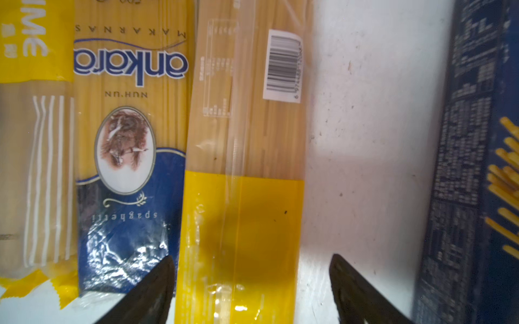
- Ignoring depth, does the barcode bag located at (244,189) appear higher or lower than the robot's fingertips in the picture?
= higher
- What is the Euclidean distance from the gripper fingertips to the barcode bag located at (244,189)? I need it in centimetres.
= 3.9
